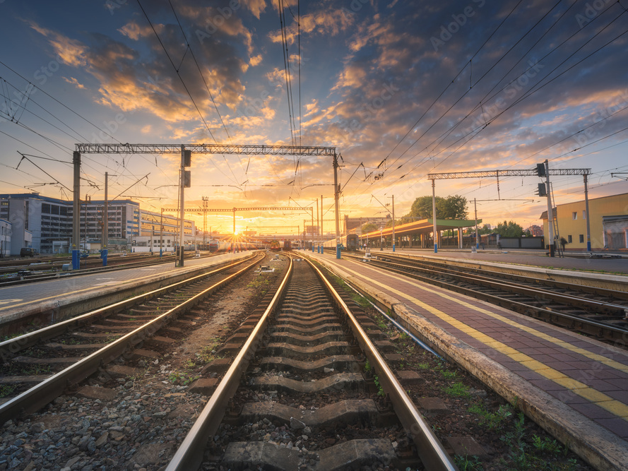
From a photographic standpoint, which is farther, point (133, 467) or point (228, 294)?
point (228, 294)

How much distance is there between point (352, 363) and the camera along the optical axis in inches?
153

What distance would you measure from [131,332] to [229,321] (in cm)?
217

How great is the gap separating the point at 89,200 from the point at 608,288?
56.9 m

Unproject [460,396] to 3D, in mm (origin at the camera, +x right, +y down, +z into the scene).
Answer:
(1566, 1734, 3227)

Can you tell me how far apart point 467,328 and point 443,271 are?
11.1 metres

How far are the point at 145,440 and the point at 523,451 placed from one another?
3009 millimetres

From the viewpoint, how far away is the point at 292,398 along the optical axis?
3130 mm

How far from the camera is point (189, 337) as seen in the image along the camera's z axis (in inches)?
213

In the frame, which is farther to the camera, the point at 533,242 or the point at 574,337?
the point at 533,242

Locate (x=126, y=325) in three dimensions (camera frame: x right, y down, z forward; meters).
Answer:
(-3.79, 1.81, 5.91)

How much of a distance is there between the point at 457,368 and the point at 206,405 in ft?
10.6

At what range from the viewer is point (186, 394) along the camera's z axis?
3.25 meters

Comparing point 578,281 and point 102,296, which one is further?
point 578,281

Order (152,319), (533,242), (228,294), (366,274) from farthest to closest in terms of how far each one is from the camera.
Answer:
(533,242) > (366,274) > (228,294) > (152,319)

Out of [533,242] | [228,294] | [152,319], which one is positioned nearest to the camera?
[152,319]

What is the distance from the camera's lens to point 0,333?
5072 mm

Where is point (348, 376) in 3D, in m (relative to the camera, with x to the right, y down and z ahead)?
(0.39, 1.62, 3.44)

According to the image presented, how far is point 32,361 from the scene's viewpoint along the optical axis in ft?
12.9

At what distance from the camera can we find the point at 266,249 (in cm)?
7889

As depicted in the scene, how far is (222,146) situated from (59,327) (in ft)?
65.4

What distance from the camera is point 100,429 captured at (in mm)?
2606

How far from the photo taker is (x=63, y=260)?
26.5 m
